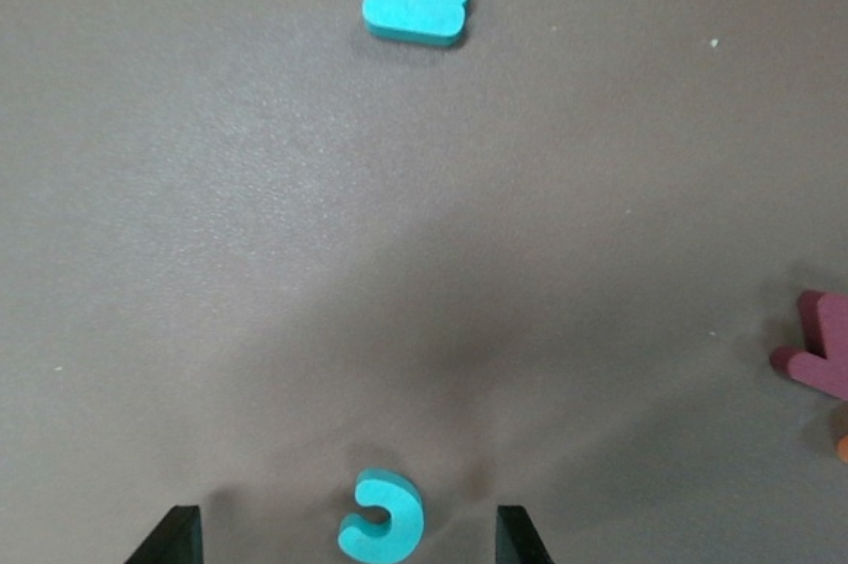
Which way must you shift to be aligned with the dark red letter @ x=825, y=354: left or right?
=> I'd say right.
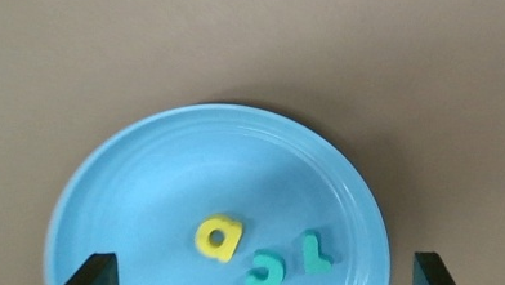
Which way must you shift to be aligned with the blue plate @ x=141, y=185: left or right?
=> I'd say left.
